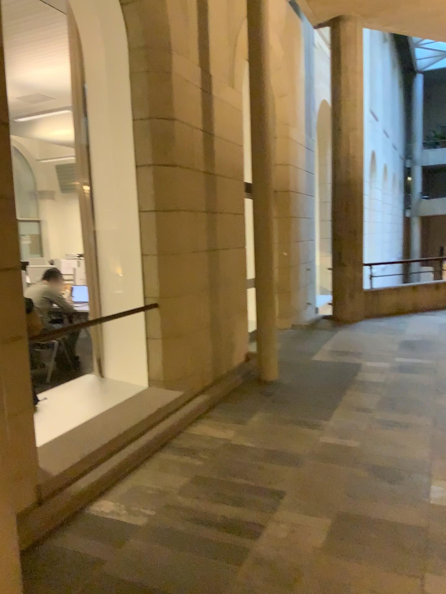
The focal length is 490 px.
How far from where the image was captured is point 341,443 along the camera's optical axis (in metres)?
3.46

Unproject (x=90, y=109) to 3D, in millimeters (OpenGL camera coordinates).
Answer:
(-1242, 1715, -4660)

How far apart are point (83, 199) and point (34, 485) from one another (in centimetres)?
288

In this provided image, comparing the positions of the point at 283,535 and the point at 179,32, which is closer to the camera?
the point at 283,535

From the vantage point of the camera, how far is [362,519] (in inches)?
100

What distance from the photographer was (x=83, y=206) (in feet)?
16.0

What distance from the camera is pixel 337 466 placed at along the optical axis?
313 centimetres

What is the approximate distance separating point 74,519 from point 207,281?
2730mm

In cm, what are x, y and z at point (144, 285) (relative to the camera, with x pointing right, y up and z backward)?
(-70, 5, -445)

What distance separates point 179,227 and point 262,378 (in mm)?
1671

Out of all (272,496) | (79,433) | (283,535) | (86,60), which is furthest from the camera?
(86,60)

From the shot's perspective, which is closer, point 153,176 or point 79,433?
point 79,433

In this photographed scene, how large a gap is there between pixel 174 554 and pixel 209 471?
846mm

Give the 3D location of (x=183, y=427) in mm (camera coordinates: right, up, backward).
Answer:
(-299, -1062, -3834)

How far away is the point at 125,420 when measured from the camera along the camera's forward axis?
3.76 meters

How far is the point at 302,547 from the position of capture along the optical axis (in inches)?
92.1

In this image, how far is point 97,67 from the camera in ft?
14.9

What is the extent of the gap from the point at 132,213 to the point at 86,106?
1209 mm

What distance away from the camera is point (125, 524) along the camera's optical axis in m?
2.58

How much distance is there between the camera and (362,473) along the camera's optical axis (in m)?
3.03

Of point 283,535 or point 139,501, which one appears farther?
point 139,501

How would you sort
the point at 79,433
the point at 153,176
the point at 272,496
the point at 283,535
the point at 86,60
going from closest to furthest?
the point at 283,535 < the point at 272,496 < the point at 79,433 < the point at 153,176 < the point at 86,60

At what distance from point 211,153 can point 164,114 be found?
814mm
